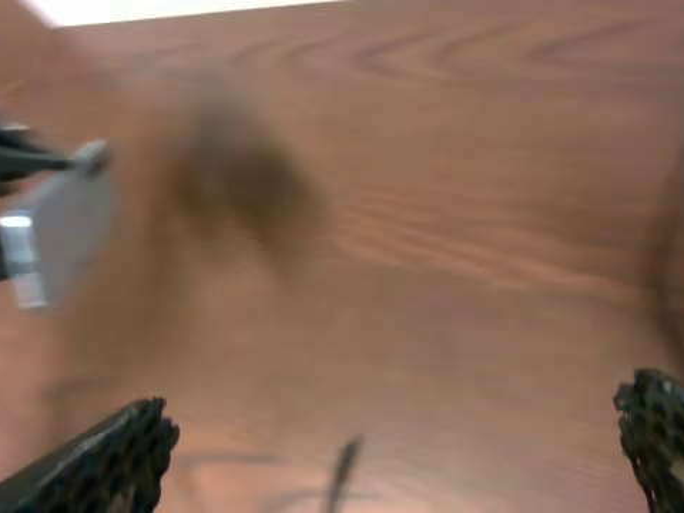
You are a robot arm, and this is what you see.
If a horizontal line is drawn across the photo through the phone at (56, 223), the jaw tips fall below it.
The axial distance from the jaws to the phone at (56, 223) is 196 millimeters.
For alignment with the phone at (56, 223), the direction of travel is left.
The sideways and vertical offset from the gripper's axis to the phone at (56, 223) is 204 millimeters to the left and 31 millimeters down.
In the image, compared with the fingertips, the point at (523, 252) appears higher.
